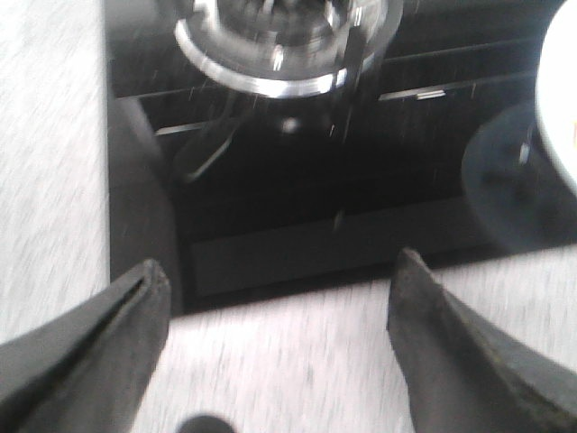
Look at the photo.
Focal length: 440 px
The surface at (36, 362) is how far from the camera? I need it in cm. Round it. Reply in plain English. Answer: The z-distance from the camera to the surface at (36, 362) is 7cm.
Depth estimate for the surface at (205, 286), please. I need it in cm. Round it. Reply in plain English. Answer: The estimated depth of the surface at (205, 286) from the camera is 27cm.
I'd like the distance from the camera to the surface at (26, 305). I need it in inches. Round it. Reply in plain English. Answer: The estimated depth of the surface at (26, 305) from the camera is 10in.
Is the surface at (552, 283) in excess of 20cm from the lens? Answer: Yep
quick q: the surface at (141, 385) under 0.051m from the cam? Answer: Nope
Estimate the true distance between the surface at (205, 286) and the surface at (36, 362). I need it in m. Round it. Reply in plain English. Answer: The real-world distance between the surface at (205, 286) and the surface at (36, 362) is approximately 0.21m.
